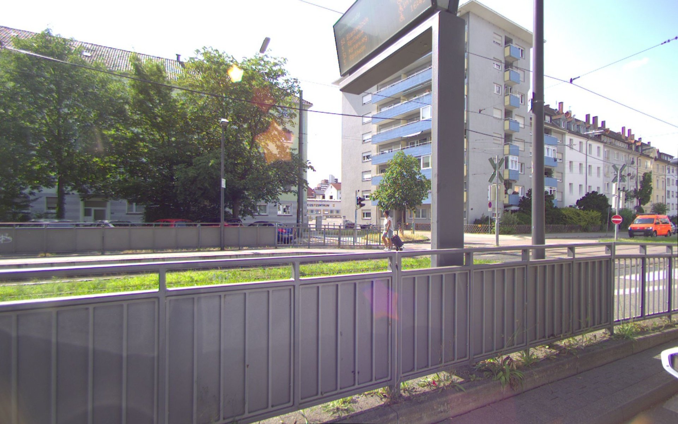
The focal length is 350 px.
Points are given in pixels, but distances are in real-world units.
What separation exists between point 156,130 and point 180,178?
4491 millimetres

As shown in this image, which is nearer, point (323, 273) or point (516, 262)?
point (516, 262)

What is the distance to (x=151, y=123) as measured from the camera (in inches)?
806

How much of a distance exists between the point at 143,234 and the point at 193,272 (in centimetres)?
425

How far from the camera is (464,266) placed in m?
10.1

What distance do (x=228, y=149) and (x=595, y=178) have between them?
6079 centimetres

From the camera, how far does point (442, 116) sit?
110 inches

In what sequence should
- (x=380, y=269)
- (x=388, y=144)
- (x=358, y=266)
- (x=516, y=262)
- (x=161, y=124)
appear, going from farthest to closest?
1. (x=388, y=144)
2. (x=161, y=124)
3. (x=358, y=266)
4. (x=380, y=269)
5. (x=516, y=262)

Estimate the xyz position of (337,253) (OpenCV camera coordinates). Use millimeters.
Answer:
(-135, 1334, 12356)

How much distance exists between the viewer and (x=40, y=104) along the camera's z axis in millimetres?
18539

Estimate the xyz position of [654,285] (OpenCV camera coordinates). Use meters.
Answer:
(3.84, 0.83, 4.27)

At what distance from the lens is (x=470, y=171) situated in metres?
36.8

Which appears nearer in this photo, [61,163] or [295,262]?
[295,262]

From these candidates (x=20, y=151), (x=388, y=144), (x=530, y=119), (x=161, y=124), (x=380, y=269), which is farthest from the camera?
(x=388, y=144)

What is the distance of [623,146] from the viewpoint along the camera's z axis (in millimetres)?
63458

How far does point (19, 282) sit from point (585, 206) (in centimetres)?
5433

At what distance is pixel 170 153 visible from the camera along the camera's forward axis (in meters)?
20.6

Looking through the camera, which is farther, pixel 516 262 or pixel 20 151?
pixel 20 151

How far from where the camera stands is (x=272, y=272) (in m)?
9.01

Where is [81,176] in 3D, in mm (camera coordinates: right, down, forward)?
(-16915, -2370, 22626)

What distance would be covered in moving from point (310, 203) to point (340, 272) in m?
62.3

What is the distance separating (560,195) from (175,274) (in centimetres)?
5619

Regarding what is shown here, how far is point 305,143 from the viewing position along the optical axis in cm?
4182
